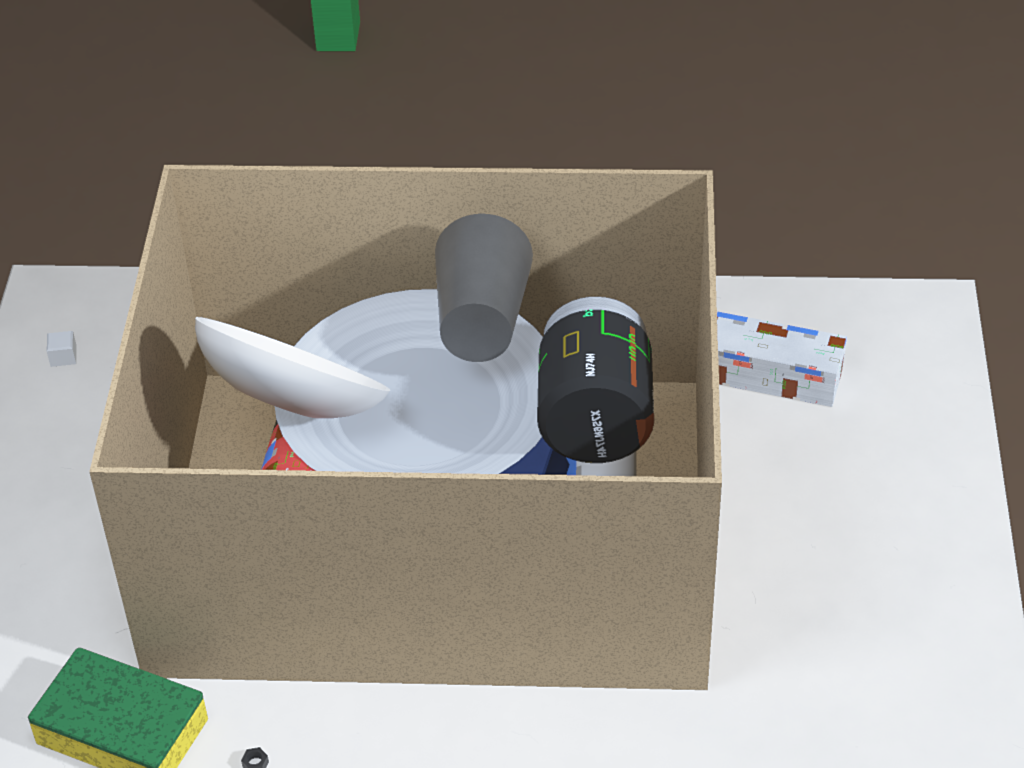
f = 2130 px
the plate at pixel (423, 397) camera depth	1.53 m
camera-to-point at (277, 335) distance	1.67 m
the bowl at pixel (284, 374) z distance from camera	1.40 m
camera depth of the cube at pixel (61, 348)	1.71 m
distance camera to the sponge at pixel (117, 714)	1.45 m
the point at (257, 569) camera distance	1.41 m
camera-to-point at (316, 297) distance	1.64 m
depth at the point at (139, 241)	2.98 m
